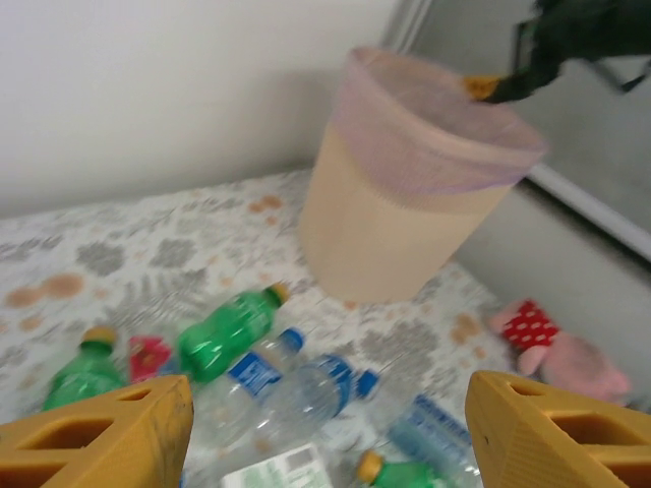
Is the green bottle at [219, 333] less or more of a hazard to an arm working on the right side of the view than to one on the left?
less

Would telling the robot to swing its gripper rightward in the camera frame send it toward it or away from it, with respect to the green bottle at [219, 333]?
away from it

